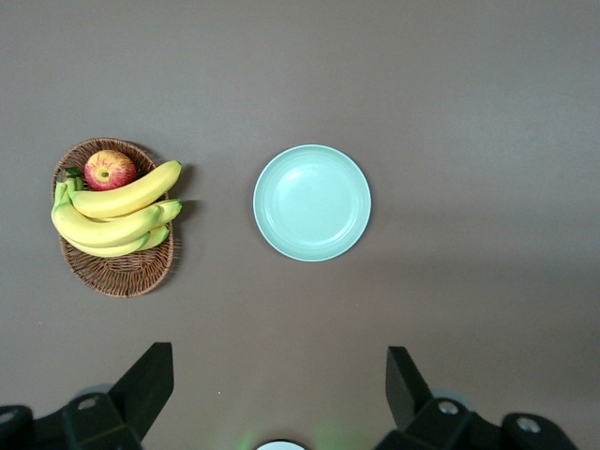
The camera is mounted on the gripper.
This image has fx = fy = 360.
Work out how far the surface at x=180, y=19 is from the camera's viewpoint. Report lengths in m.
0.59
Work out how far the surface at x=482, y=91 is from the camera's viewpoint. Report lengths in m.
0.59
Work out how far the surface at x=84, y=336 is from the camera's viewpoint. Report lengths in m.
0.71
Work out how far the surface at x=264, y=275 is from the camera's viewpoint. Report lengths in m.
0.67
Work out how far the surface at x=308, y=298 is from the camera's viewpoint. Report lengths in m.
0.67
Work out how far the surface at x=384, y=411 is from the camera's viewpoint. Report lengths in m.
0.71
